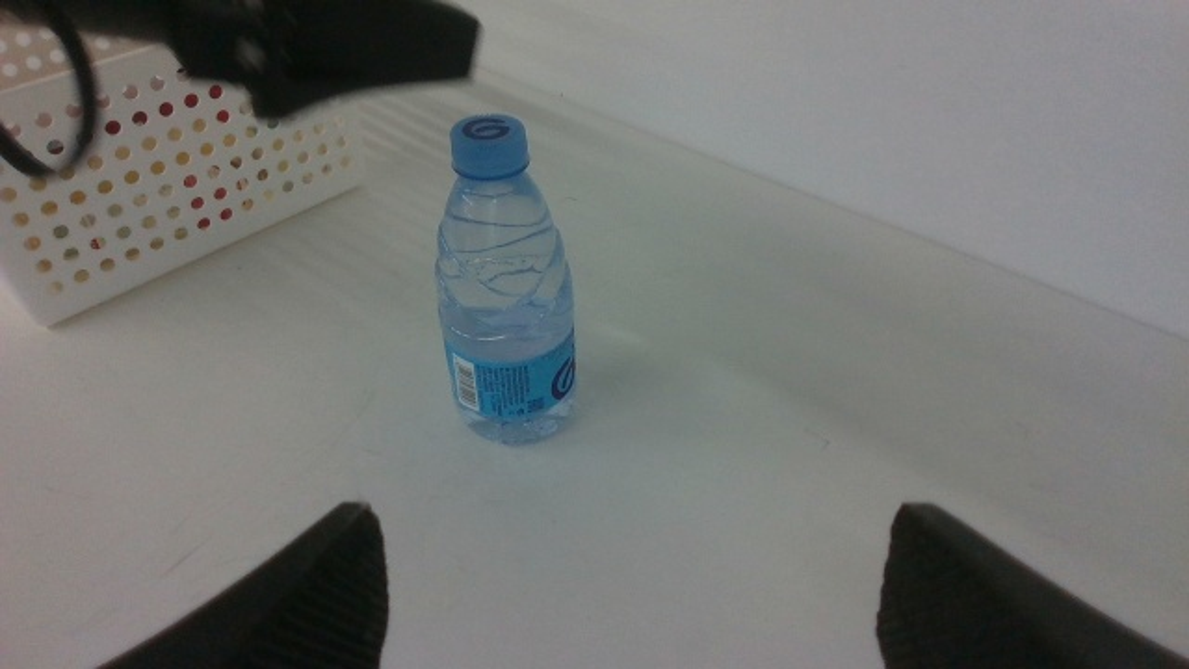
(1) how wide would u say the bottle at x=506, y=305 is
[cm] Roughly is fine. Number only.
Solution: 6
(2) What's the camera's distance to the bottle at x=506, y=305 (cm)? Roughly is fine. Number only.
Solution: 38
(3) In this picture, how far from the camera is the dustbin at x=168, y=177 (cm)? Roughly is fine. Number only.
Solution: 51
